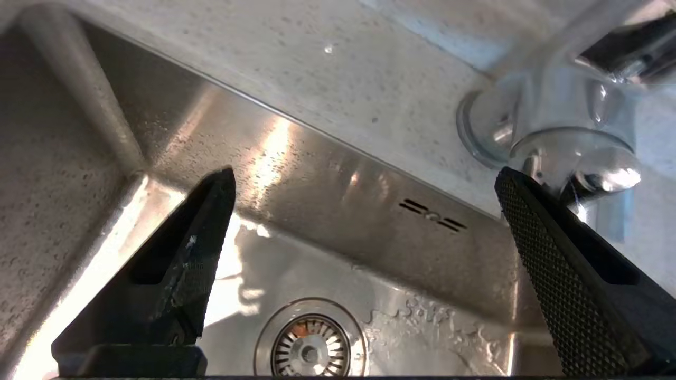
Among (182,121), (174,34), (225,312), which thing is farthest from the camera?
(225,312)

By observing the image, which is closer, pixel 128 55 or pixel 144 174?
pixel 128 55

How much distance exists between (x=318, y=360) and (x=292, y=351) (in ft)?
0.087

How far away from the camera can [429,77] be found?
0.670 ft

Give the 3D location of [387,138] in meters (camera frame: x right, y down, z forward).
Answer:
(0.027, -0.031, 0.186)

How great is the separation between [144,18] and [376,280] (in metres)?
0.305

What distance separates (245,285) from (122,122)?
181mm

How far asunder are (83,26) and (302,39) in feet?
0.372

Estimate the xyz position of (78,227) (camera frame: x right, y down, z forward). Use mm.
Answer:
(-235, 29, 316)

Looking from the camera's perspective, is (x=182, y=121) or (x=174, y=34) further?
(x=182, y=121)

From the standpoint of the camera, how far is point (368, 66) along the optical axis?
0.192 metres

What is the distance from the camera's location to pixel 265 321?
332 mm

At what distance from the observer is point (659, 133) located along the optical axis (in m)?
0.219

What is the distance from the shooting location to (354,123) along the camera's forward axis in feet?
0.594

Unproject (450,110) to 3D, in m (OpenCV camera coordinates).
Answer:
(0.067, -0.050, 0.203)

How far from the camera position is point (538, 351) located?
34.3 centimetres

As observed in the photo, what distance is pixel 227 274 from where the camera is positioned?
1.136 ft

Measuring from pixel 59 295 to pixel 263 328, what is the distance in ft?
0.610

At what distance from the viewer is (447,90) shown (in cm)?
20.6

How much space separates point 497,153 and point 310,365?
25.4cm

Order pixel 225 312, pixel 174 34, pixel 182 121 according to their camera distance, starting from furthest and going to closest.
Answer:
pixel 225 312, pixel 182 121, pixel 174 34

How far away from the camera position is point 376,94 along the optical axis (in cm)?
18.9

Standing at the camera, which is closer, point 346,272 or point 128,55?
point 128,55
